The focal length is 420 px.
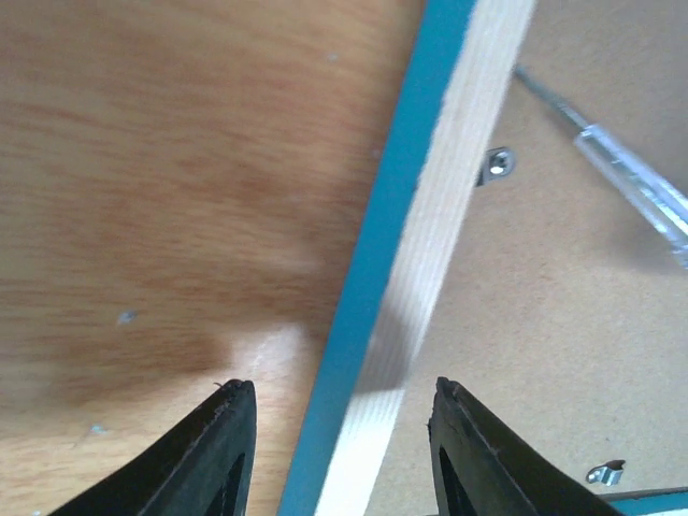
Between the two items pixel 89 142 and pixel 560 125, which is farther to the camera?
pixel 560 125

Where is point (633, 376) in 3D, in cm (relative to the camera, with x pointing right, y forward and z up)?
(12.4, 17.7, -5.2)

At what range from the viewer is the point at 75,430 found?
0.10 metres

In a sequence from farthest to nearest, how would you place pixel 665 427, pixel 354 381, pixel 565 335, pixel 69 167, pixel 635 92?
pixel 665 427 > pixel 565 335 > pixel 635 92 > pixel 354 381 > pixel 69 167

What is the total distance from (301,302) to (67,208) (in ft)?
0.18

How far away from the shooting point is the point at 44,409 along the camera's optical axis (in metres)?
0.09

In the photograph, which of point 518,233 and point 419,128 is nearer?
point 419,128

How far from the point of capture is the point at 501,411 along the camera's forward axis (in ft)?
0.50

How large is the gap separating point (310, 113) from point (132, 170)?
0.04 m

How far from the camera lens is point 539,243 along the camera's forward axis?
0.13 metres

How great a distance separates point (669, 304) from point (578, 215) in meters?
0.07

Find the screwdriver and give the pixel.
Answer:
[634,188]

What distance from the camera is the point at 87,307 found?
9.1 cm

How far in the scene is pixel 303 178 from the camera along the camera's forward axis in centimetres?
10.1

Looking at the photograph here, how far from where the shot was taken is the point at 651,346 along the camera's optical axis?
0.17 metres

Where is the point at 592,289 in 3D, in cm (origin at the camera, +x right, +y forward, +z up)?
(9.0, 14.9, -1.2)

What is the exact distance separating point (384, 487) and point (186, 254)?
104mm

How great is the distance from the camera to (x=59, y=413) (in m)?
0.10
